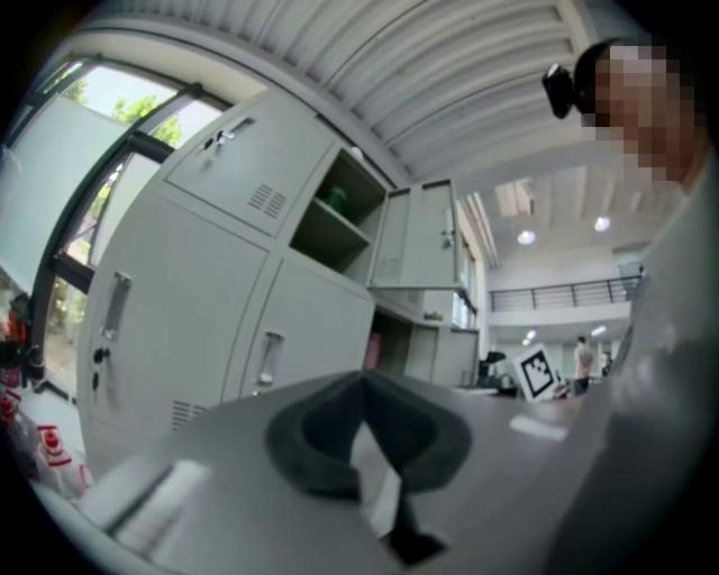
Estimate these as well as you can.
Q1. Give me the range from the camera to the surface at (267, 344). I need it in centimeters. Number only.
A1. 29.5

Q2. Give me the range from the camera to the surface at (389, 339). I need it in centimeters. Number only.
A2. 75.1

Q3. Give me the range from the camera to the surface at (312, 359). I need it in centimeters. Number only.
A3. 35.4

Q4. Give me the range from the camera to the surface at (474, 310). I need it in centimeters. Number only.
A4. 485.2

Q5. how far is it the surface at (474, 310) to the surface at (389, 339)
I need it in centimeters. Number only.
A5. 548.4

